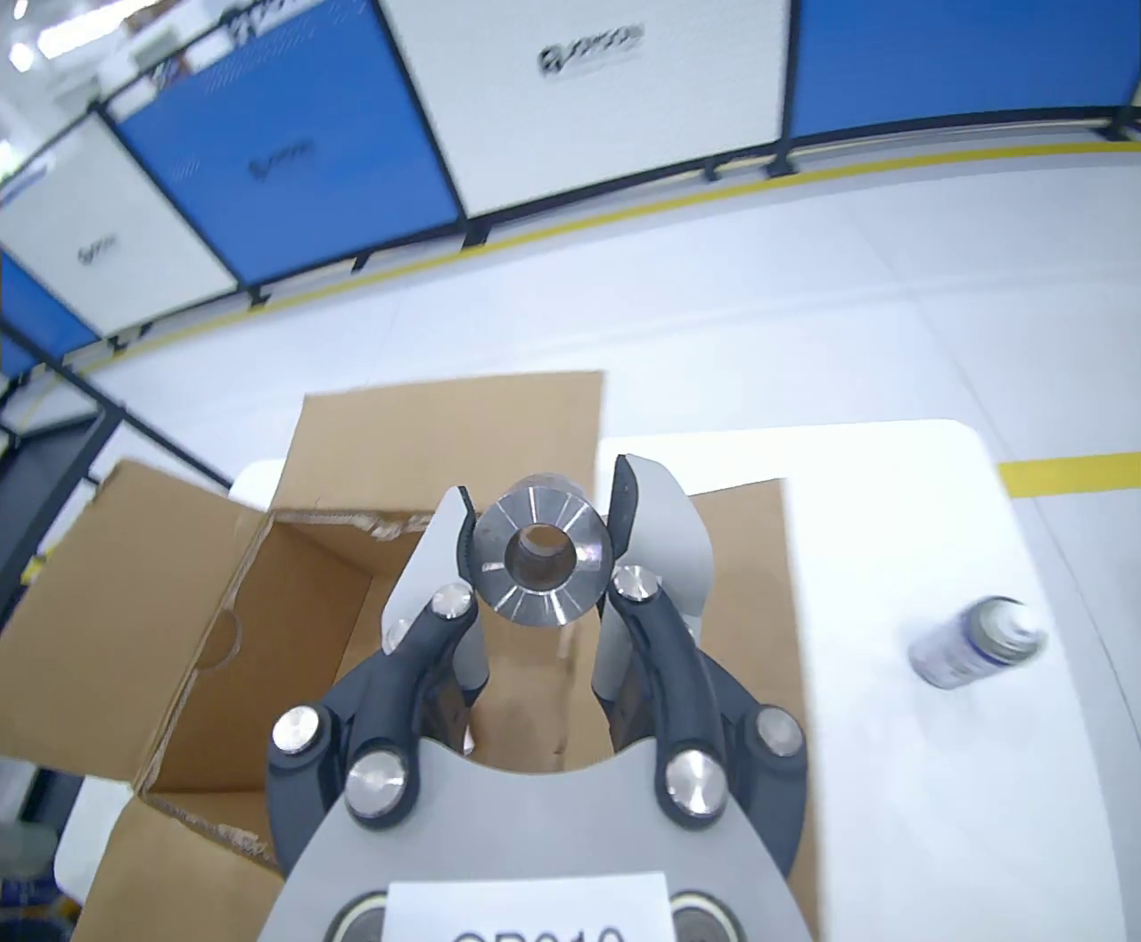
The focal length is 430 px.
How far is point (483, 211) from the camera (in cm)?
224.3
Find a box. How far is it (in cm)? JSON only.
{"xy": [180, 616], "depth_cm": 32.9}
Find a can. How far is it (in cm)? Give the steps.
Location: (992, 636)
Opposite edges: (960, 613), (991, 674)
Apparent span = sqrt((991 - 960)^2 + (674 - 613)^2) = 68 px
Actual span ≈ 4.2 cm
Distance = focal length * actual span / apparent span = 430 * 4.2 / 68 = 26.6 cm
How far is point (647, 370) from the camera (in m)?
1.449
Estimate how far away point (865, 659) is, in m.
0.334
